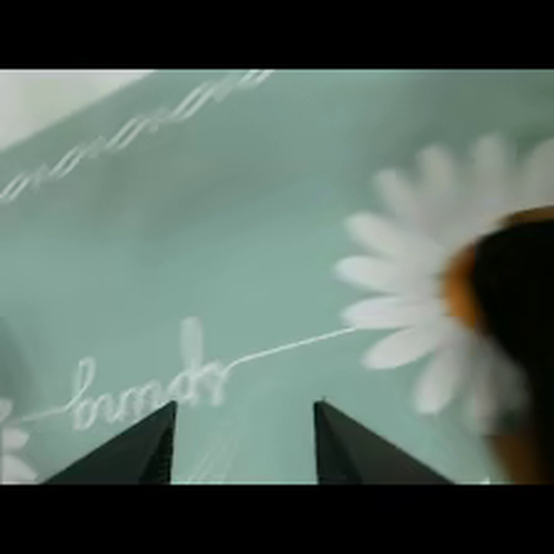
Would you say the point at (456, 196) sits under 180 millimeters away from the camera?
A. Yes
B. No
B
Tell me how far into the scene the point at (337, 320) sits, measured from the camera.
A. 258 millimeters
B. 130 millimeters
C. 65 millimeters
A
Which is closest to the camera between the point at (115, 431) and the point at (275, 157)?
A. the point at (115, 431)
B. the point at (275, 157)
B
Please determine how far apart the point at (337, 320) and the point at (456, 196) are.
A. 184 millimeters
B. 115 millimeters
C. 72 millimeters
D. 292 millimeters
C
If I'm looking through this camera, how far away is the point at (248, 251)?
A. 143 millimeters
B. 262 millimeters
B
